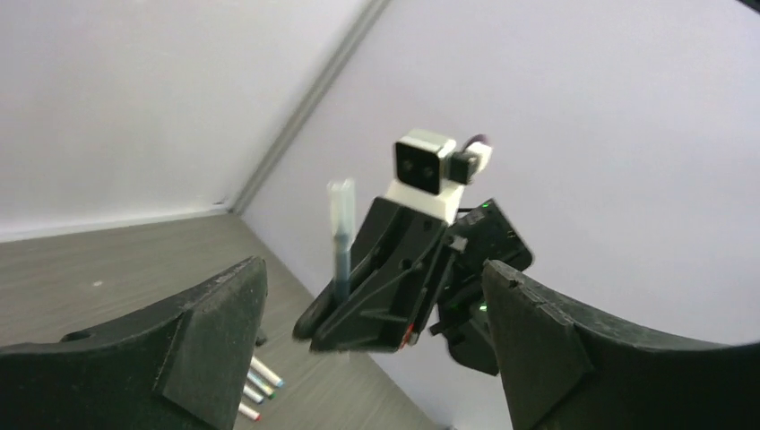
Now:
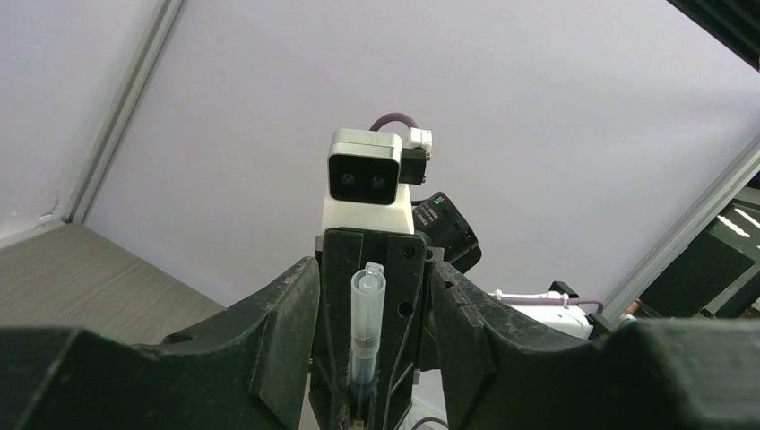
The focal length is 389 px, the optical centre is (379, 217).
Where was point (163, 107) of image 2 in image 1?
[316, 134]
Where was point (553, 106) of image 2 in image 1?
[684, 175]
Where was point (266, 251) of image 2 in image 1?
hidden
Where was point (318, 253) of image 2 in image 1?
moved
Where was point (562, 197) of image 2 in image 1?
[687, 275]
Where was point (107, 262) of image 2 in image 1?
[247, 248]
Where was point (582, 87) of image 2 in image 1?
[724, 159]
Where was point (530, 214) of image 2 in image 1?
[644, 287]
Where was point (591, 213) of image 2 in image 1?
[725, 301]
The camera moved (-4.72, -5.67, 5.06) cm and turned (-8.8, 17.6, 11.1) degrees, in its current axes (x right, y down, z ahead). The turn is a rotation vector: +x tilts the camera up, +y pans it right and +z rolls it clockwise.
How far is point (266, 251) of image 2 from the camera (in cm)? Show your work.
In image 1: hidden, so can't triangulate
Estimated depth ≈ 79.5 cm
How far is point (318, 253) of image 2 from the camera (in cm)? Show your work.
In image 1: it moved, so can't triangulate
Estimated depth ≈ 23.1 cm
